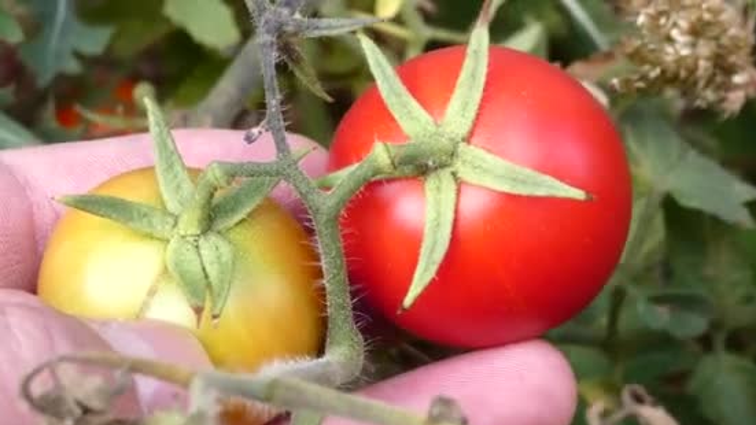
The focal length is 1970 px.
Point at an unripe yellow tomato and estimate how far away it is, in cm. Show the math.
Position in the image: (152, 294)
Opposite edges: (48, 241), (323, 324)
Span in the image = √((323 − 48)² + (324 − 241)²) = 287 px
True span ≈ 4.8 cm
Depth = focal length × true span ÷ span in the image = 1970 × 4.8 ÷ 287 = 32.9 cm
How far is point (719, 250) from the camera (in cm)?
43.9
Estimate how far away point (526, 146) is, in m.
0.326
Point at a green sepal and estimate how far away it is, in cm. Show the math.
Position in the image: (434, 231)
Opposite edges: (409, 307), (447, 169)
Span in the image = √((447 − 409)² + (307 − 169)²) = 143 px
True span ≈ 2.4 cm
Depth = focal length × true span ÷ span in the image = 1970 × 2.4 ÷ 143 = 33.1 cm
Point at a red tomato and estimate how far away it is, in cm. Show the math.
Position in the image: (491, 228)
Opposite edges: (404, 326), (579, 85)
Span in the image = √((579 − 404)² + (326 − 85)²) = 298 px
True span ≈ 5.1 cm
Depth = focal length × true span ÷ span in the image = 1970 × 5.1 ÷ 298 = 33.7 cm
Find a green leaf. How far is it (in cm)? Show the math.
Position in the image: (686, 170)
Opposite edges: (624, 122), (753, 222)
Span in the image = √((753 − 624)² + (222 − 122)²) = 163 px
True span ≈ 3.5 cm
Depth = focal length × true span ÷ span in the image = 1970 × 3.5 ÷ 163 = 42.3 cm
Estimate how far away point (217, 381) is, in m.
0.253
